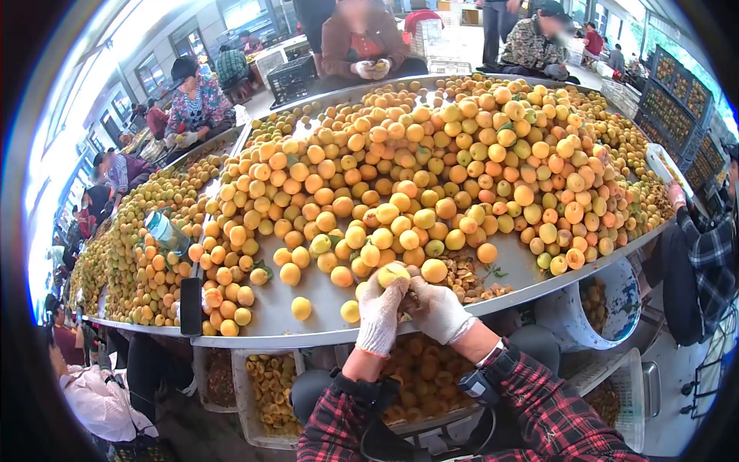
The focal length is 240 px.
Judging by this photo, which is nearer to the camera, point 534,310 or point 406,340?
point 406,340

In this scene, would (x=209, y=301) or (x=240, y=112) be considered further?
(x=240, y=112)

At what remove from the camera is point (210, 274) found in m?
0.539

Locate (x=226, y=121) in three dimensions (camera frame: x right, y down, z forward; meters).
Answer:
(-1.136, -0.791, 1.202)

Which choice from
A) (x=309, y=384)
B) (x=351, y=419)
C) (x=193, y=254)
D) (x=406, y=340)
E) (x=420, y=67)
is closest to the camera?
(x=351, y=419)

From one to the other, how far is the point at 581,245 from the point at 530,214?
156mm

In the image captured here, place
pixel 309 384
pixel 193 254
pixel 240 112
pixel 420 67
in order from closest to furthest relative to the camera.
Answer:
pixel 309 384 < pixel 193 254 < pixel 420 67 < pixel 240 112

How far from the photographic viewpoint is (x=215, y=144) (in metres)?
1.022

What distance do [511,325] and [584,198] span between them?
540mm

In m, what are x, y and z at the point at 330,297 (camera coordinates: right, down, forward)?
(-0.147, 0.148, 0.548)

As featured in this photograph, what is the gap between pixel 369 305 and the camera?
337 millimetres

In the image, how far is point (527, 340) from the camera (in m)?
0.359

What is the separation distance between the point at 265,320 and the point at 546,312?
89.8cm

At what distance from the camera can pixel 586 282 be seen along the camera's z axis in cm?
66.2

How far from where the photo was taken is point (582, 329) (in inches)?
17.49

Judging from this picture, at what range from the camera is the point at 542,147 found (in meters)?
0.480

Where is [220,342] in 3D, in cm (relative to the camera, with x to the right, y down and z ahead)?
(-42.2, 26.3, 42.9)

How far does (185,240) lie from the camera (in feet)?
1.812

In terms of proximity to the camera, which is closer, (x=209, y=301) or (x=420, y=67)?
(x=209, y=301)

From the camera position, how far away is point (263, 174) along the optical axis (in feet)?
1.909

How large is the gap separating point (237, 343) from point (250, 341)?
0.149 ft

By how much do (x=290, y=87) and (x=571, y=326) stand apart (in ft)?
7.359

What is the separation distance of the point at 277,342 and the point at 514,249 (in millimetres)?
598
